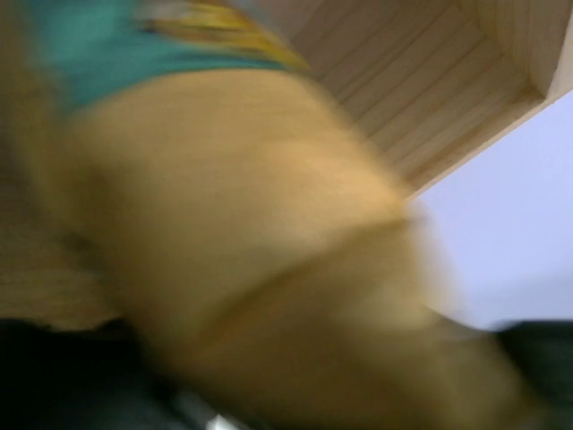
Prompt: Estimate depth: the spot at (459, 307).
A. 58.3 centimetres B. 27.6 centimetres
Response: A

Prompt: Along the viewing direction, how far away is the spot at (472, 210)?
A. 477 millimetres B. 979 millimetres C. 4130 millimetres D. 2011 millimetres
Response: A

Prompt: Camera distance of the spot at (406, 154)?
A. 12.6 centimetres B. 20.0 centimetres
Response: B

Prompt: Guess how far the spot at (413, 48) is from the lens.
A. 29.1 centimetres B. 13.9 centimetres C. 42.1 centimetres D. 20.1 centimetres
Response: D

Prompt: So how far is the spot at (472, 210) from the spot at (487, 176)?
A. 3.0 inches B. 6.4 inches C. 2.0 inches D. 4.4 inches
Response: C

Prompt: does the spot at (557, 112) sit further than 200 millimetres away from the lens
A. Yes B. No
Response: A

